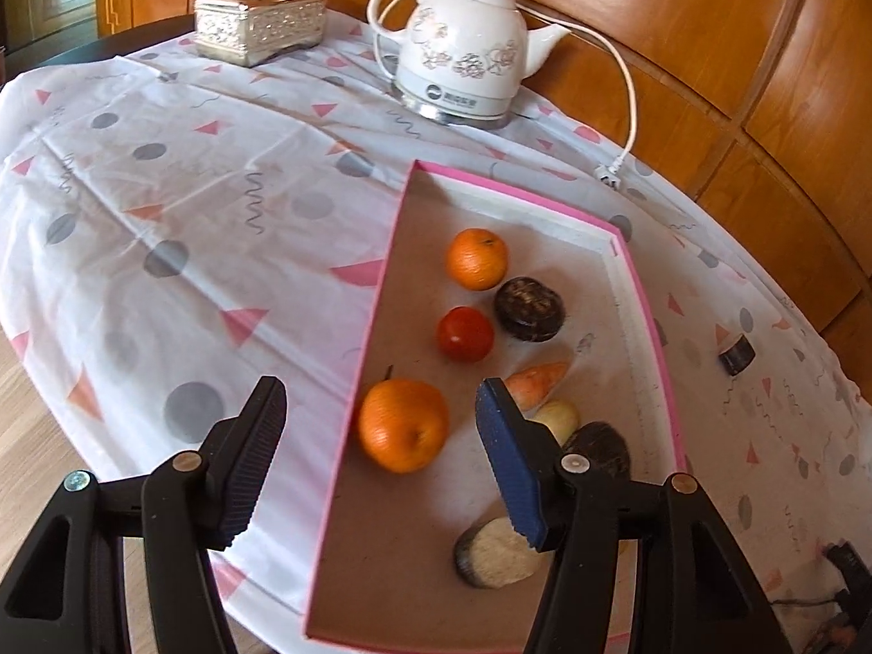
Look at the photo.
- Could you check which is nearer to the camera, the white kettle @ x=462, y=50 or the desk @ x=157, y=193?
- the desk
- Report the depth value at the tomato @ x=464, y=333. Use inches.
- 7.7 inches
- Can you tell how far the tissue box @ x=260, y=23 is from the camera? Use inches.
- 15.9 inches
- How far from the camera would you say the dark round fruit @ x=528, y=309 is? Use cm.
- 21.2 centimetres
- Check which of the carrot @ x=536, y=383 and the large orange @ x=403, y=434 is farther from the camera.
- the carrot
